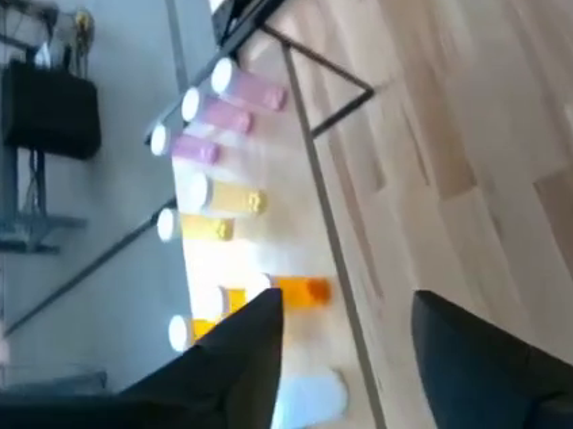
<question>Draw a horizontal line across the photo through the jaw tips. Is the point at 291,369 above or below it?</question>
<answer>below</answer>
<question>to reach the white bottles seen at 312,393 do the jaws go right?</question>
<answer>no</answer>
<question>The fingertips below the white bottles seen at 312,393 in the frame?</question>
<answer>no</answer>
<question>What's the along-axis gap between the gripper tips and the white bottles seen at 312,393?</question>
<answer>~17.6 cm</answer>
